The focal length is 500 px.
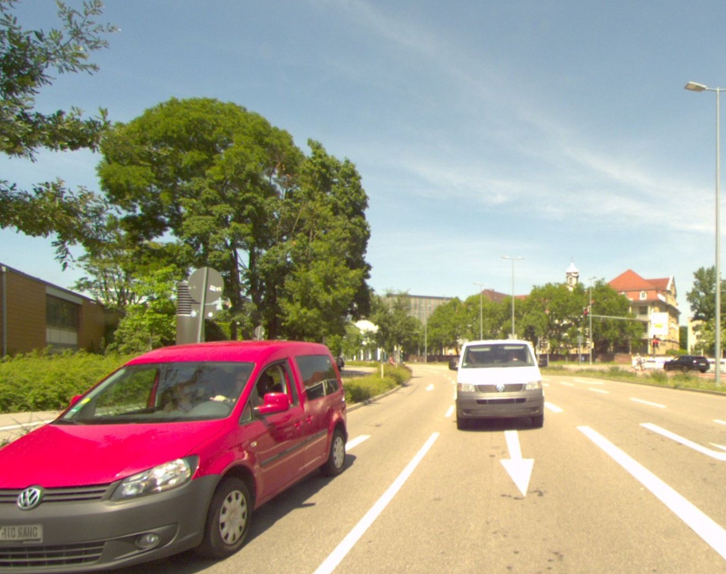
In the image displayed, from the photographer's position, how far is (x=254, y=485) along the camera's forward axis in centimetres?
469

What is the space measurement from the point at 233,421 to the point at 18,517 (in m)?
1.46

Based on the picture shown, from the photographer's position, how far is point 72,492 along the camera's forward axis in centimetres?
379

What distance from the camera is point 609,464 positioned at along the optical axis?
6.50m

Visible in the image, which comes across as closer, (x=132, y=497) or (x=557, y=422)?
(x=132, y=497)

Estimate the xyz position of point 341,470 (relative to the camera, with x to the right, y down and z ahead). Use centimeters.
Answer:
(-26, 253, 691)

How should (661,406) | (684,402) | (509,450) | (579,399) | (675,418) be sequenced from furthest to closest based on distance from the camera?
(579,399) → (684,402) → (661,406) → (675,418) → (509,450)

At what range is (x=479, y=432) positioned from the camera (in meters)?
10.2

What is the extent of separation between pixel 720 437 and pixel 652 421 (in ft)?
8.29

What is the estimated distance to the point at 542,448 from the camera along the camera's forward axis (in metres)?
8.12

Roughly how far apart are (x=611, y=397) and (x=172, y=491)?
16887 millimetres

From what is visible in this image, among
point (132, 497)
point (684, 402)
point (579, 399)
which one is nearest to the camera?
point (132, 497)

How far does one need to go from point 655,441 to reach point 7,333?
81.4 feet

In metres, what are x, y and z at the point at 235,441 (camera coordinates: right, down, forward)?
(-1.05, 1.36, 4.63)

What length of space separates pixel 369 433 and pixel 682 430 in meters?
6.90

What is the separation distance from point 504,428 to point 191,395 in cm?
719

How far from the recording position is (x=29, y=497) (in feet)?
12.5

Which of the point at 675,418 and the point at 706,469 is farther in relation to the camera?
the point at 675,418

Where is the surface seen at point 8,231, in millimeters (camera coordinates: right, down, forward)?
(-3009, -411, 5628)

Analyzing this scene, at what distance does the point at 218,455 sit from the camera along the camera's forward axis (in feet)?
14.1

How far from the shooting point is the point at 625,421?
34.7 feet

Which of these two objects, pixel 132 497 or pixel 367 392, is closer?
pixel 132 497

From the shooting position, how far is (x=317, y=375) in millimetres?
6740
